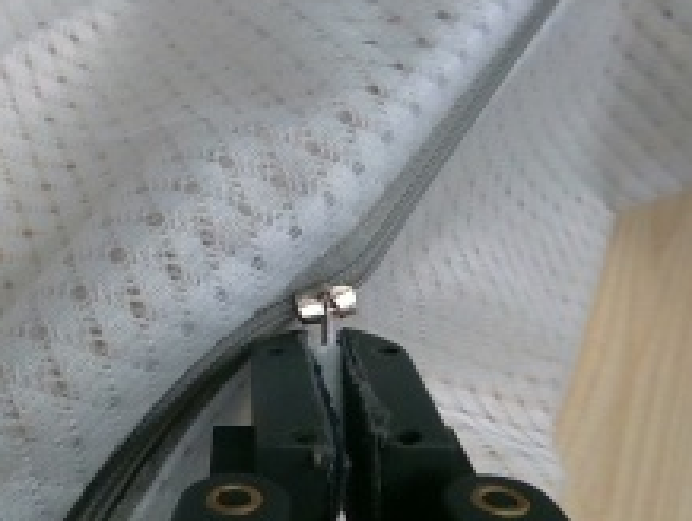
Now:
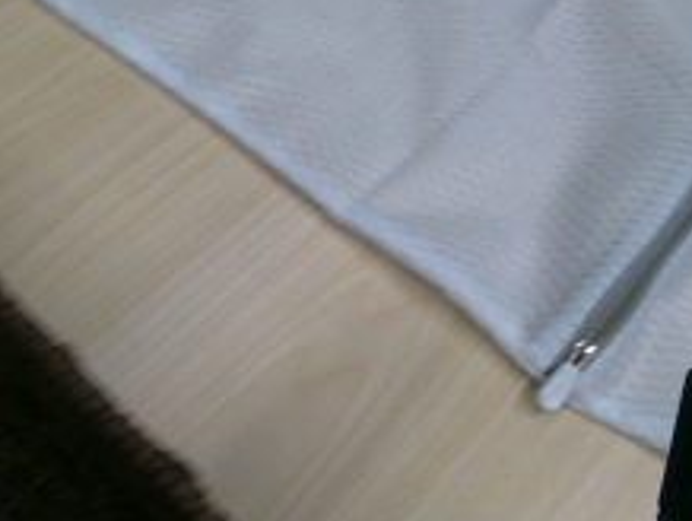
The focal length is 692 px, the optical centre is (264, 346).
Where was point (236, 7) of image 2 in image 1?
out of view
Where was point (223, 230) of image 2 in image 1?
out of view
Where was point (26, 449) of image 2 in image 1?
out of view
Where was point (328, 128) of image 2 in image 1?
out of view
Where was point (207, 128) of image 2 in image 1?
out of view
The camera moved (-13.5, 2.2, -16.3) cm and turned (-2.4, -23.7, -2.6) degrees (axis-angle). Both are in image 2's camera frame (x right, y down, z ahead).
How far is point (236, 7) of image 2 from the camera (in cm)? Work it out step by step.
Same point in image 1: out of view, so can't triangulate
Estimated depth ≈ 33.8 cm
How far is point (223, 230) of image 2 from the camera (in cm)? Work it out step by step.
Same point in image 1: out of view, so can't triangulate
Estimated depth ≈ 28.9 cm
